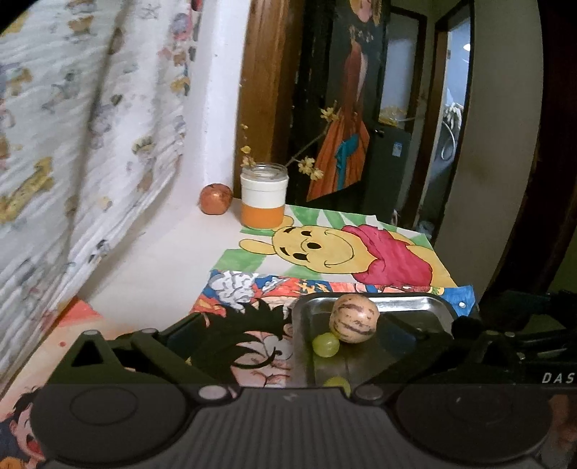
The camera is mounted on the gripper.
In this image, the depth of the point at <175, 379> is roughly 6.1 cm.
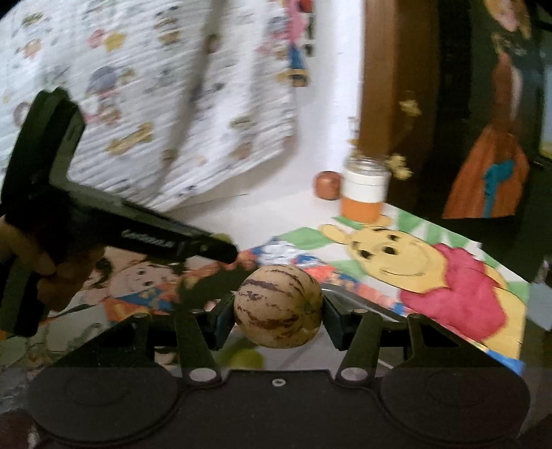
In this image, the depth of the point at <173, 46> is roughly 25.7 cm.
